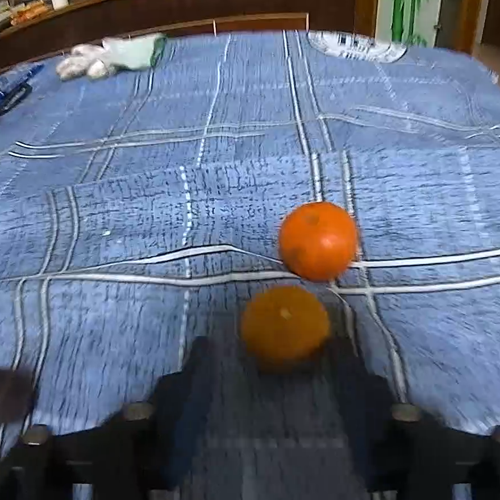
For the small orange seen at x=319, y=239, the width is 0.034 m.
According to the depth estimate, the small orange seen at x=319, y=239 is 0.142 m from the camera.
